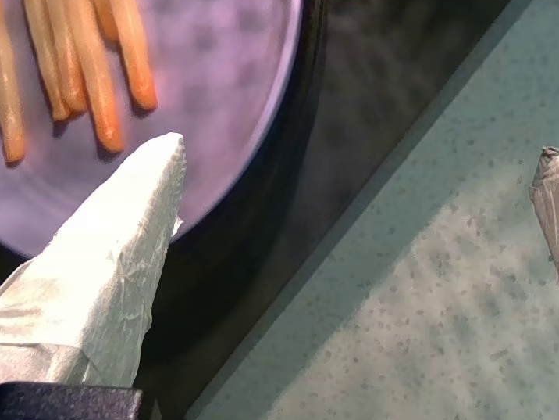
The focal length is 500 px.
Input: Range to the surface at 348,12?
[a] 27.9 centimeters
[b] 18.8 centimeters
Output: [b]
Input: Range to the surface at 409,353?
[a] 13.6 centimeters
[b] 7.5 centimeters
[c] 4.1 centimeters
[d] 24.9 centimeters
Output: [d]
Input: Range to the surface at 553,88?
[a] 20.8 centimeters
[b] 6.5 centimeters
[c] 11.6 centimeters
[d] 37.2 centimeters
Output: [a]
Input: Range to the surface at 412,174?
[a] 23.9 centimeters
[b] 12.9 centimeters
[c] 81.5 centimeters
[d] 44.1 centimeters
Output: [a]
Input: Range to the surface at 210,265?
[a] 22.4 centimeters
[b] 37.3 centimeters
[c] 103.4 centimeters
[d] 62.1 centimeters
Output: [a]
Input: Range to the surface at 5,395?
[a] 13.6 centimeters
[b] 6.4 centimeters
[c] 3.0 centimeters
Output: [b]
